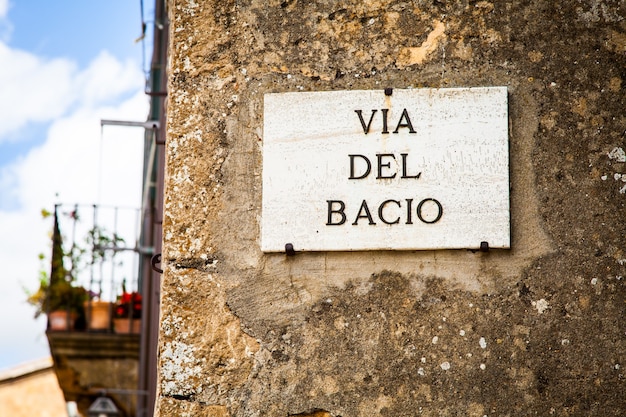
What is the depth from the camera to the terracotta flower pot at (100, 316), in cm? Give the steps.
Opposite edges: (98, 299), (98, 330)
Actual span across the view ≈ 28.3 cm
Span in the image = 330 - 299 = 31 px
Focal length ≈ 960 px
Depth = focal length · actual span / span in the image = 960 · 28.3 / 31 = 876.4 cm
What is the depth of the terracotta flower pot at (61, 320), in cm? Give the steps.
Opposite edges: (48, 319), (75, 319)
Actual span across the view ≈ 24.6 cm
Span in the image = 75 - 48 = 27 px
Depth = focal length · actual span / span in the image = 960 · 24.6 / 27 = 874.7 cm
